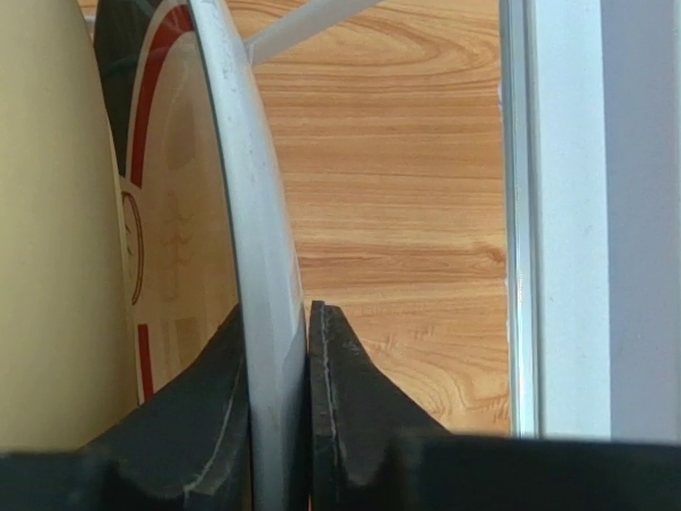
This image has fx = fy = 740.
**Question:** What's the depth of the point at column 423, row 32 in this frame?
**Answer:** 39.4cm

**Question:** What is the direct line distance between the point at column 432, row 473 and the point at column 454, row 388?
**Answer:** 38.2cm

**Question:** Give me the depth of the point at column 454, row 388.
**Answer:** 40.8cm

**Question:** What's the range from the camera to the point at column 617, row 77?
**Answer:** 42.8cm

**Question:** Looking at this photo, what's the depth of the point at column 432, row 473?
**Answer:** 3.5cm

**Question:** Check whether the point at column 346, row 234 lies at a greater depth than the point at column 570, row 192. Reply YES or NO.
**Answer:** YES

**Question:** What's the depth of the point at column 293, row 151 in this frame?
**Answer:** 36.4cm

